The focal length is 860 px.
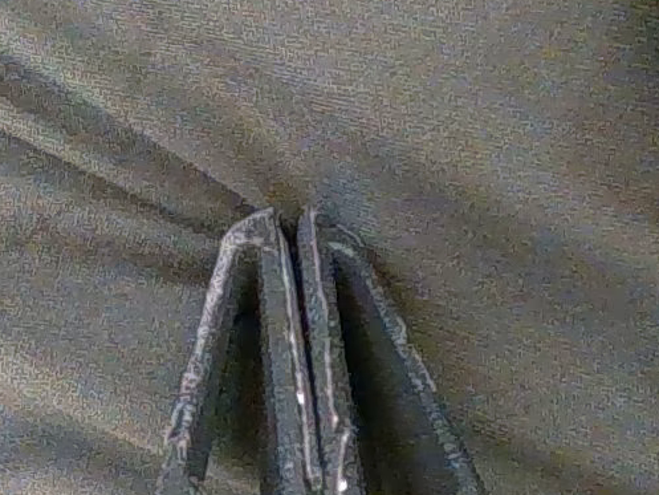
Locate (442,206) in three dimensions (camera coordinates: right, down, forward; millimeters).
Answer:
(14, -5, 111)

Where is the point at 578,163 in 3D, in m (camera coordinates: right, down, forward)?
(0.030, -0.010, 0.111)

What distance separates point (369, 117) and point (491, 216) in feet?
0.065

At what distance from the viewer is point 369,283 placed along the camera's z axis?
0.340 ft

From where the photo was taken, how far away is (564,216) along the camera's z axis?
0.364 ft

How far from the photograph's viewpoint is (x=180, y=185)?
119 millimetres

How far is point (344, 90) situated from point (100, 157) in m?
0.036

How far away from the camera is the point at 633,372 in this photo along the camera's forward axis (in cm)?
11.2

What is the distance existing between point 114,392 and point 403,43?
62 millimetres

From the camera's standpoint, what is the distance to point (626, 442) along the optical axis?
11.3 centimetres

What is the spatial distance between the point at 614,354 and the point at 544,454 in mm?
15

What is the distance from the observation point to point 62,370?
119 millimetres

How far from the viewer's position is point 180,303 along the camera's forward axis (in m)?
0.118

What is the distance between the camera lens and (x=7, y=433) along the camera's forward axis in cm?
12.4

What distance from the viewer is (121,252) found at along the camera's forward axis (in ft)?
0.394

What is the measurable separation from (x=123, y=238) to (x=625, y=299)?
0.220 ft

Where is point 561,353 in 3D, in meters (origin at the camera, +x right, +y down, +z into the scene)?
(0.029, 0.014, 0.113)
